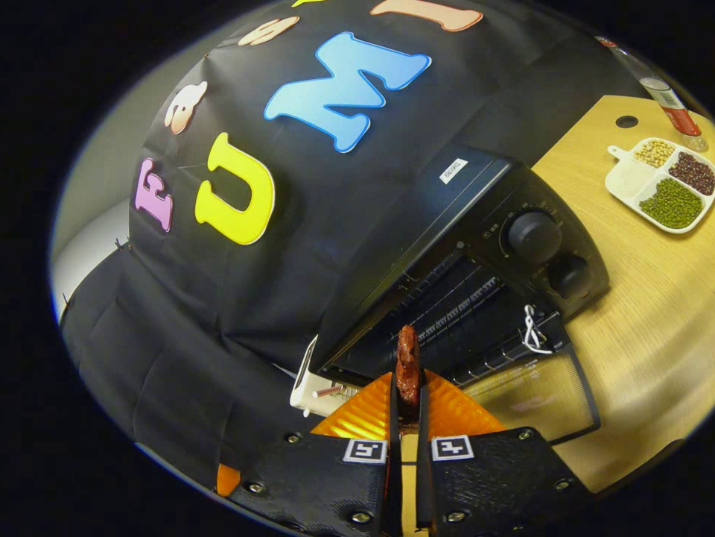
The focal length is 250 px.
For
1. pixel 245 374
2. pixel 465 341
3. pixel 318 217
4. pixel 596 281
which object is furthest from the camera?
pixel 245 374

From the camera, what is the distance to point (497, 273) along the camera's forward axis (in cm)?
15.2

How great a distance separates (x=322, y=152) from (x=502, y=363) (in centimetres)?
58.3

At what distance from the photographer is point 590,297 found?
145 millimetres

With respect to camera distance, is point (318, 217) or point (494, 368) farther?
point (318, 217)

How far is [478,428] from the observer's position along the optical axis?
0.207ft

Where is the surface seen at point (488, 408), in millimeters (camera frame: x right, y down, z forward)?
(140, 185, 200)

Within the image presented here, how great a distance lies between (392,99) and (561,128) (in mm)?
384

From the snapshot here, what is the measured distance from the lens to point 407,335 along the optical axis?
12.8 centimetres

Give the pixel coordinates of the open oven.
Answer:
(476, 254)

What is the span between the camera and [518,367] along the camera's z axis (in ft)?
0.653

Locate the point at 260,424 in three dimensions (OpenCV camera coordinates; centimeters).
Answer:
(-52.9, 83.6, 86.2)

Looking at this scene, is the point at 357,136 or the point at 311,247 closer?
the point at 357,136

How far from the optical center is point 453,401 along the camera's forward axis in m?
0.087

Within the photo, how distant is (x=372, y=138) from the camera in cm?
46.5

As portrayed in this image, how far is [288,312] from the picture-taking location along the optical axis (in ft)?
2.663

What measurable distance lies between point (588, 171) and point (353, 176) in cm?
49.3

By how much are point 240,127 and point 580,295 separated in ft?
2.600
